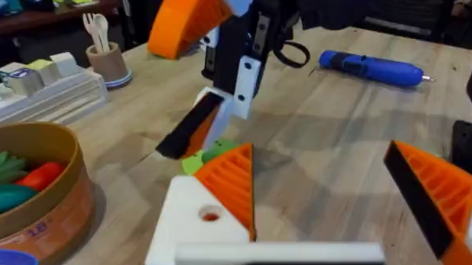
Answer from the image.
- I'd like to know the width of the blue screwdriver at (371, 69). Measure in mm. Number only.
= 43
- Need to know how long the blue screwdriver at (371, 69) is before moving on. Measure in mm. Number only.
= 227
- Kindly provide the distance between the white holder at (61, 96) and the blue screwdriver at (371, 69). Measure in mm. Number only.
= 570
